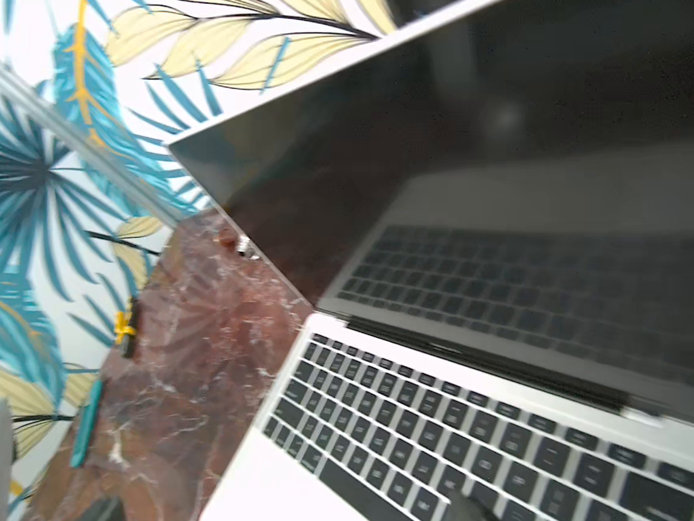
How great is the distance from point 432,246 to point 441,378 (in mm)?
118

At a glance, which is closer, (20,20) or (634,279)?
(634,279)

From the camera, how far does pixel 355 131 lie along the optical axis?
174mm

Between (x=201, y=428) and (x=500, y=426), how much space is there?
1.036 feet

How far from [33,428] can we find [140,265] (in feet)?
1.192

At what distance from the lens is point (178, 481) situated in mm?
398

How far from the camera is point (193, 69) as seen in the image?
614 millimetres

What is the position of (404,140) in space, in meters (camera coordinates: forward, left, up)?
(0.164, -0.020, 0.042)

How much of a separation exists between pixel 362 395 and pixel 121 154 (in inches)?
29.61

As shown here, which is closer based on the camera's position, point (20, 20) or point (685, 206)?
point (685, 206)

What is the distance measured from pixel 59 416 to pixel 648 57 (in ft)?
2.948

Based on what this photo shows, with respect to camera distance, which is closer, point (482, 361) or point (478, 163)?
point (478, 163)

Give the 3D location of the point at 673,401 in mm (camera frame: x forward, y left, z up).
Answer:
(205, -144, -60)

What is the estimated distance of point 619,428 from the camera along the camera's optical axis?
225 mm

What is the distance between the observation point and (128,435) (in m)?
0.508

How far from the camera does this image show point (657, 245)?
14.4 centimetres

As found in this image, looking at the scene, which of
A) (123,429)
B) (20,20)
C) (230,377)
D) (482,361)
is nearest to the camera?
(482,361)

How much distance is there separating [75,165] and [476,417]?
871 millimetres

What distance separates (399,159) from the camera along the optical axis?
0.572ft

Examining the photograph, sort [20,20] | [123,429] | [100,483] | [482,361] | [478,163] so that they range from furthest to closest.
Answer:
[20,20], [123,429], [100,483], [482,361], [478,163]

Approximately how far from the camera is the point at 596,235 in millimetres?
154

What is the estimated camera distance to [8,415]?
0.730 ft

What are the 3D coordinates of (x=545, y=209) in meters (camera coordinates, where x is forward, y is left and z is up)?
(0.156, -0.067, 0.016)
